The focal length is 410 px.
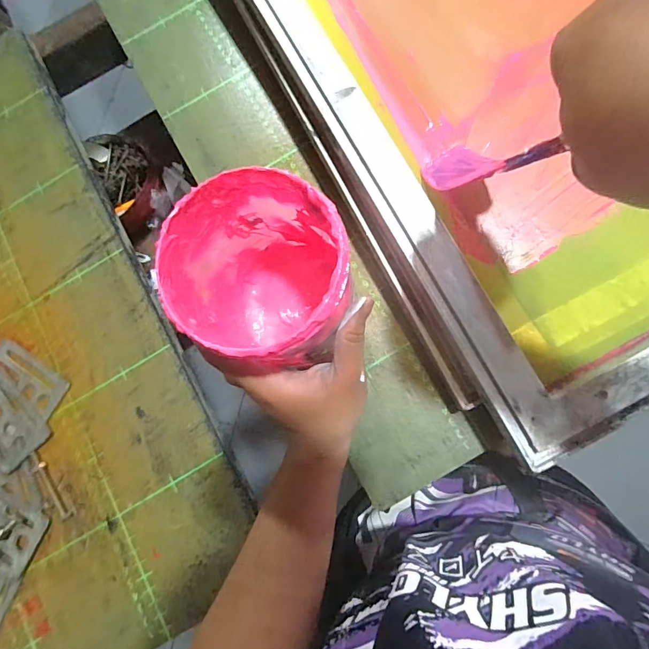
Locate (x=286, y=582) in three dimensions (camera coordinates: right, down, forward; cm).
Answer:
(-2.3, 16.1, 26.4)

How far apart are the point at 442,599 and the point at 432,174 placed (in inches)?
11.11

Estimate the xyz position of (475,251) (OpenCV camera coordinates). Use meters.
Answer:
(0.114, -0.055, 0.305)

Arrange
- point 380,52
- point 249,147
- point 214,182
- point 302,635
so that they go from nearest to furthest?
point 214,182 → point 302,635 → point 380,52 → point 249,147

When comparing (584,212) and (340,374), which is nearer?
(340,374)

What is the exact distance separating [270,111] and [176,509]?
14.09 inches

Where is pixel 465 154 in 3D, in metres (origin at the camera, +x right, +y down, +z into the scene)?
(0.109, -0.131, 0.310)

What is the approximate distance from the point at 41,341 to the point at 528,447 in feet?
1.34

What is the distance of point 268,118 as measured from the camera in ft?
1.26

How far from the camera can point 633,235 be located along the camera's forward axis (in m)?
0.30

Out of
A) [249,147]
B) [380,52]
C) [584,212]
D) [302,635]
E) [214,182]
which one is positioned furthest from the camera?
[249,147]

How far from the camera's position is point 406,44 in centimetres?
33.7

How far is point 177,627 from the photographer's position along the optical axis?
0.32 metres

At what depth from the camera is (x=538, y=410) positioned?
270 millimetres

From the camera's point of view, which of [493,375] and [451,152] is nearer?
[493,375]

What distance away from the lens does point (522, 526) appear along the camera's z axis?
29.3 cm

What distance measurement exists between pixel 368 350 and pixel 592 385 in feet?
0.52

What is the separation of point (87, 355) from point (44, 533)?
0.477 ft

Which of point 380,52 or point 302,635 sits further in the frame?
point 380,52

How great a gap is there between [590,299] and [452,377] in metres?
0.12

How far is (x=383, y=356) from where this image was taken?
13.20 inches

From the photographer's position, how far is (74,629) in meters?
0.34

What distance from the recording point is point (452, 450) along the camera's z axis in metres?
0.32
